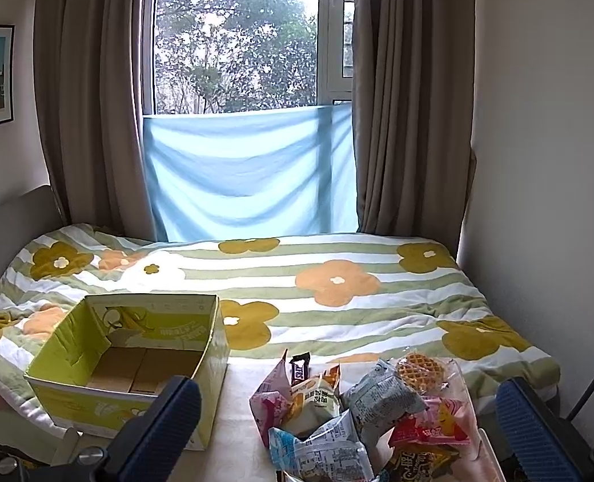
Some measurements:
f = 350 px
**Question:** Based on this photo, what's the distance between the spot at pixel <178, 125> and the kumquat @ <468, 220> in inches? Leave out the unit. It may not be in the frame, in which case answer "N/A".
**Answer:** N/A

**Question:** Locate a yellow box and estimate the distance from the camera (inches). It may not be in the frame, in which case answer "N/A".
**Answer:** <128, 369>, 22.3 inches

